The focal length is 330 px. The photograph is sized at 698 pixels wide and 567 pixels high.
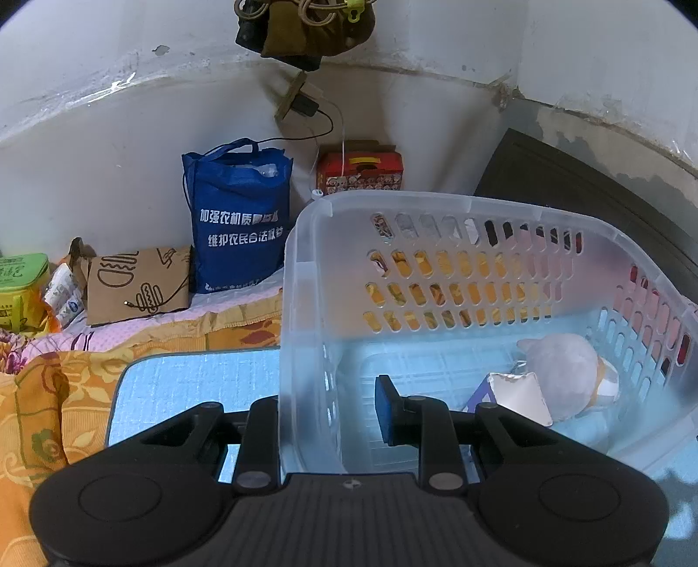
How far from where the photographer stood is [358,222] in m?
0.189

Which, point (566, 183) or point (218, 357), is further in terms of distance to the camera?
point (566, 183)

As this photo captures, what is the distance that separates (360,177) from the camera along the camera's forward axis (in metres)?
0.868

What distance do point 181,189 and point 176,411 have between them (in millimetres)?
687

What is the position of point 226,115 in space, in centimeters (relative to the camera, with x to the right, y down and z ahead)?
(-29.0, -46.4, 63.7)

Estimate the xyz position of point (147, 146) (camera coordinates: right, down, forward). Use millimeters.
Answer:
(-473, -385, 587)

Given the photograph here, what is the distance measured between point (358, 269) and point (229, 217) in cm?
56.5

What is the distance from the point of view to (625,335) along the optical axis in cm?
19.5

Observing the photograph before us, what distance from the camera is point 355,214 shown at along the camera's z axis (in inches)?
7.30

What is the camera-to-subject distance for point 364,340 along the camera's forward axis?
0.252 meters

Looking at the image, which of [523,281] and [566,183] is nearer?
[523,281]

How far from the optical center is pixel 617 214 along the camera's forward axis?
0.677 meters

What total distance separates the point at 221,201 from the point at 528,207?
0.630 m

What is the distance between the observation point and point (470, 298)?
241 mm

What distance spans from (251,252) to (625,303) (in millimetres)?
723

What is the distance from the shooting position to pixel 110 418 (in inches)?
7.57

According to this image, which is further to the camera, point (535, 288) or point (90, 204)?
point (90, 204)

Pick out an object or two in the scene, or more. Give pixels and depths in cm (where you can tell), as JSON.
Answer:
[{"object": "green box", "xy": [22, 284]}, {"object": "grey plush toy", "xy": [567, 367]}, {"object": "light blue mat", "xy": [188, 375], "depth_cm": 23.1}, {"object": "red box", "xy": [360, 170], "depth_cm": 85.7}, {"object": "brown paper bag", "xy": [135, 284], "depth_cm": 69.8}, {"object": "clear plastic basket", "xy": [306, 279]}]
